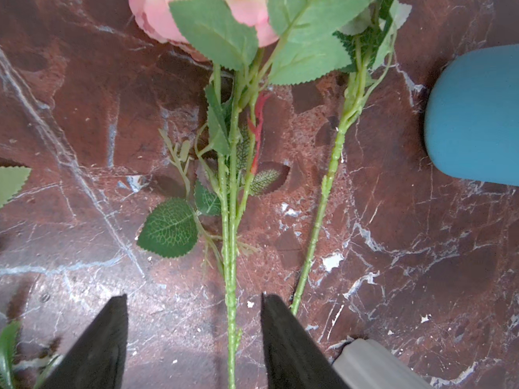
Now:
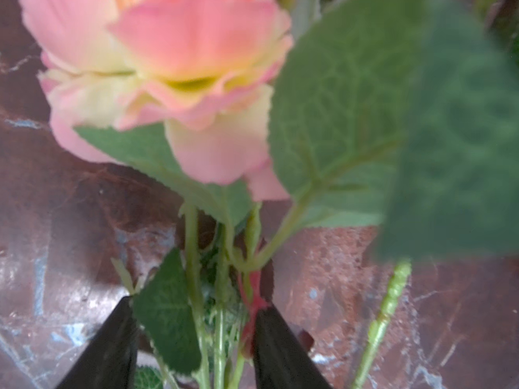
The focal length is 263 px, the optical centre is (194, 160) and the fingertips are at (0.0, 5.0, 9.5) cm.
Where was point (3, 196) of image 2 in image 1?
[90, 79]
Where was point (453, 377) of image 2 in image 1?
[377, 232]
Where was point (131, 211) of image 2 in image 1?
[171, 95]
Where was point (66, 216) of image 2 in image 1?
[129, 96]
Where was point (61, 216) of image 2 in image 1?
[126, 95]
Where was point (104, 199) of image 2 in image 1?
[154, 85]
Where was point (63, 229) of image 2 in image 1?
[127, 105]
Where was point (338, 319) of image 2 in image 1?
[302, 183]
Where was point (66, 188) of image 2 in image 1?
[130, 76]
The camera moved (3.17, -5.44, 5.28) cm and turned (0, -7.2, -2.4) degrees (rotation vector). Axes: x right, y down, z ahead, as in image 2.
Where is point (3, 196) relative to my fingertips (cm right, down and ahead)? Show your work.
Match in image 1: (90, 79)
Lens distortion: small
Without the rotation = (90, 79) rotated by (0, 7.2, 2.4) degrees = (130, 79)
Parallax in x = 130 - 3 = 127 px
Pixels from centre = 130 - 194 = -64 px
Depth = (focal length * move right - pixels from centre * move ahead) / parallax = (263 * 3.17 - (-64) * 5.28) / 127 = (833.71 - (-337.92)) / 127 = 1171.63 / 127 = 9.2 cm
Right of the camera = (x - centre x) * depth / focal length = (3 - 194) * 9.2 / 263 = -6.7 cm
Down from the camera = (y - centre y) * depth / focal length = (196 - 160) * 9.2 / 263 = 1.3 cm
Offset = (right, down, depth) - fingertips = (-6.7, 1.3, 9.2) - (0.0, 5.0, 9.5) = (-6.7, -3.7, -0.3) cm
If I closed now, would that point be between the fingertips? no
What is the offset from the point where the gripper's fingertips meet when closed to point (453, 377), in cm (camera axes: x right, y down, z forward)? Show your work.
Match in image 1: (377, 232)
Lens distortion: small
Without the rotation = (377, 232) rotated by (0, 7.2, 2.4) degrees = (427, 249)
Parallax in y = 249 - 377 = -128 px
Pixels from centre = 249 - 160 = 89 px
Depth = (focal length * move down - pixels from centre * move ahead) / parallax = (263 * (-5.44) - 89 * 5.28) / (-128) = (-1430.72 - 469.92) / (-128) = -1900.64 / (-128) = 14.8 cm
Right of the camera ~ 14.7 cm
Down from the camera ~ 11.5 cm
Offset = (right, down, depth) - fingertips = (14.7, 11.5, 14.8) - (0.0, 5.0, 9.5) = (14.7, 6.5, 5.3) cm
If I closed now, would that point be between the fingertips? no
